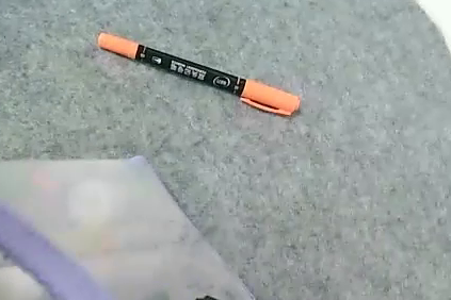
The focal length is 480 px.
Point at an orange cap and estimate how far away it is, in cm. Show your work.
Position in the image: (259, 95)
Edge pixels: (243, 89), (297, 109)
Size in the image = √((297 − 243)² + (109 − 89)²) = 58 px
Actual size ≈ 4.0 cm
Distance from the camera = focal length × actual size ÷ size in the image = 480 × 4.0 ÷ 58 = 33.1 cm
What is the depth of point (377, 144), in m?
0.353
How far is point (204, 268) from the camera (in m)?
0.269
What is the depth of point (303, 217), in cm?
31.7
